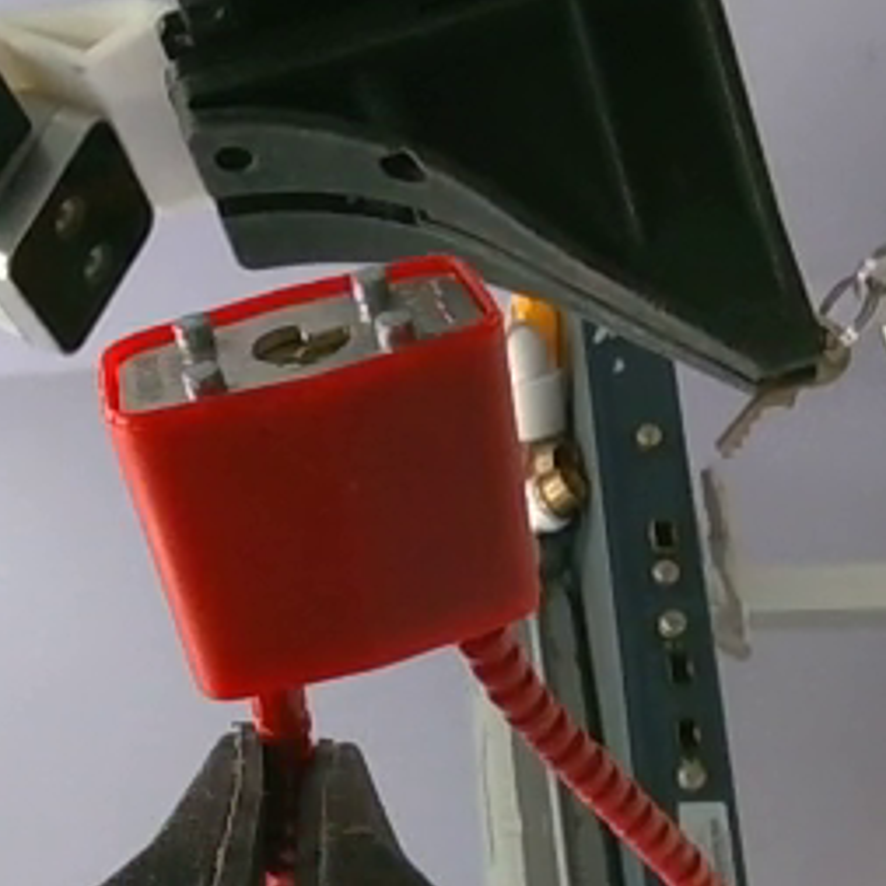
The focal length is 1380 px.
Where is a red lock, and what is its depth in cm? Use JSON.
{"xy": [316, 435], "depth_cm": 11.2}
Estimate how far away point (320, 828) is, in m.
0.116
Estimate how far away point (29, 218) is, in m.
0.276
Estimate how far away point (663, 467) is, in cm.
62.7
